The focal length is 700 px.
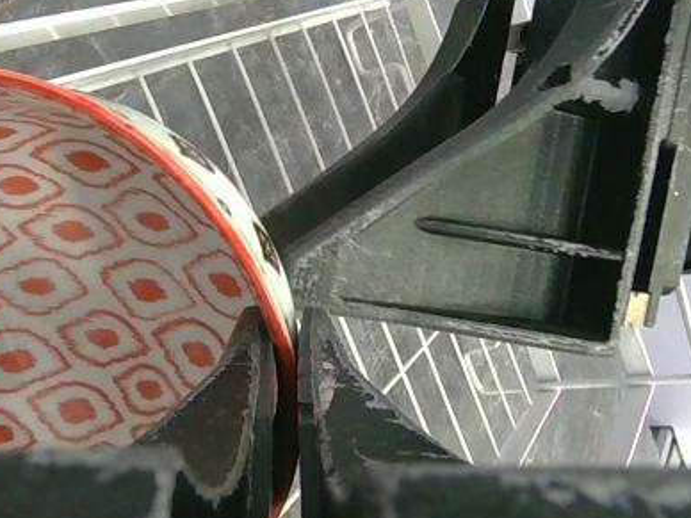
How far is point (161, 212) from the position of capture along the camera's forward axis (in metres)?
0.149

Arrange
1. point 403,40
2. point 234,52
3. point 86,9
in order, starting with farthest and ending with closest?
point 403,40 > point 234,52 > point 86,9

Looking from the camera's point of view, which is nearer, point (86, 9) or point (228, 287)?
point (228, 287)

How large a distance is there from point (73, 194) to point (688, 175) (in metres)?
0.147

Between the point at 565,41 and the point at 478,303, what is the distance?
0.066 m

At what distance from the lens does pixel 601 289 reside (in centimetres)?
17.0

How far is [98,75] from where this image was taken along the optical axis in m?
0.280

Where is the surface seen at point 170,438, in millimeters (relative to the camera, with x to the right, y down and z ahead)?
(-21, 21, 81)

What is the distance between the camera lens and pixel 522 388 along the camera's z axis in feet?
1.732

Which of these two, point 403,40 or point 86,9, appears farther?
point 403,40

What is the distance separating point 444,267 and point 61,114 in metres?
0.091

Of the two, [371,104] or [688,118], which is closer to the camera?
[688,118]

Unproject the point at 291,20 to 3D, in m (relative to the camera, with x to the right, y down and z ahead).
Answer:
(-0.030, -0.133, 0.382)

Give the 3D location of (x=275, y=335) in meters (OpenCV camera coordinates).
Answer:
(-0.012, 0.013, 0.117)

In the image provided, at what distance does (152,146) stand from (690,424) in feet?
2.563

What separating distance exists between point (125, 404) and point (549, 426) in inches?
17.58

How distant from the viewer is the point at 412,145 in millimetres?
204

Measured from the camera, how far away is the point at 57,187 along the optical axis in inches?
5.87

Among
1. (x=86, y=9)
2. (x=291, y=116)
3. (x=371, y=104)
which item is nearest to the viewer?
(x=86, y=9)

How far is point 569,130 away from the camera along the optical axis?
0.171 m

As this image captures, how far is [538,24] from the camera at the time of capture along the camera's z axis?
8.18 inches

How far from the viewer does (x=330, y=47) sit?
0.416 metres

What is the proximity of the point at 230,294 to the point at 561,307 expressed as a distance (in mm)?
83
